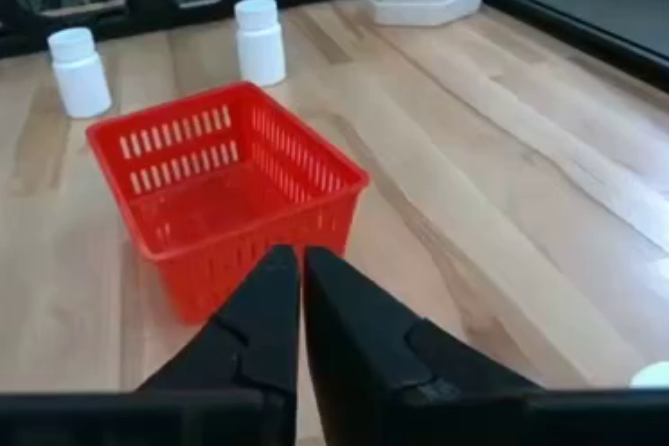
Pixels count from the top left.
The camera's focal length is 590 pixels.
(1) To open up the sideways distance to the bottle at (x=76, y=62), should the arm shift right or left as seen by the wrist camera?
Solution: right
(2) Would the bottle at (x=76, y=62) appear on the left or right if this photo were shown unmirrored?
Solution: left
